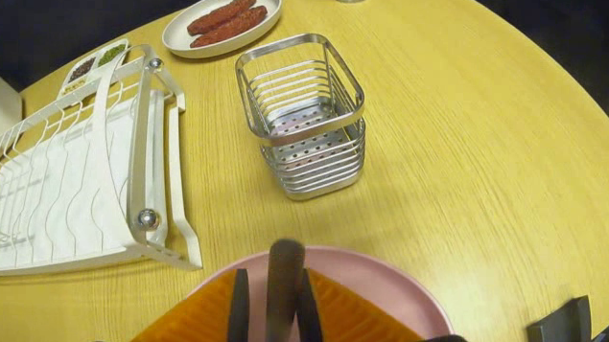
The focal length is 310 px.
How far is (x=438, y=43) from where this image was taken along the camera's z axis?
32.4cm

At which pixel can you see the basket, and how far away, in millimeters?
(304,115), 282 millimeters

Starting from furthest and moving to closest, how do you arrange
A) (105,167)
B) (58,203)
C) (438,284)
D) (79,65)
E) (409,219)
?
(79,65) → (58,203) → (409,219) → (438,284) → (105,167)

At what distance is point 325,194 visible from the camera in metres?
0.249

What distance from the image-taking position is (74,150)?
33.5 centimetres

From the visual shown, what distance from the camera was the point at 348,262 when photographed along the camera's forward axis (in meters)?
0.199

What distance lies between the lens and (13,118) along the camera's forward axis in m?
0.391

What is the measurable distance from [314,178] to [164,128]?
0.191 m

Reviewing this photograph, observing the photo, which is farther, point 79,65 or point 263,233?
point 79,65

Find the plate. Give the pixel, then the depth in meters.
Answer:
(388, 287), 0.187 meters

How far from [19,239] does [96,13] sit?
552 millimetres

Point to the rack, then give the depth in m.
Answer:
[72, 187], 0.305 m

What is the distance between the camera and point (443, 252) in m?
0.208

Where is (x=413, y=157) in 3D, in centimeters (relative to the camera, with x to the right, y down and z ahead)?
(9.2, -1.2, 25.3)

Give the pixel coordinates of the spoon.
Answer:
[280, 303]

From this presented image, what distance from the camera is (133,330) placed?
0.209m

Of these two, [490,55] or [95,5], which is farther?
[95,5]

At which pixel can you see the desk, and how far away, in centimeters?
(494, 159), 23.6 centimeters

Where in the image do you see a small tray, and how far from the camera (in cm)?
[92, 64], 44.2 cm

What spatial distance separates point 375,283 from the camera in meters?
0.191

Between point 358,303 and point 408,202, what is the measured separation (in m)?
0.137

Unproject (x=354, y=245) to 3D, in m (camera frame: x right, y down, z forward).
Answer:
(0.037, 0.063, 0.223)

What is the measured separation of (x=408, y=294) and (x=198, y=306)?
0.133 m
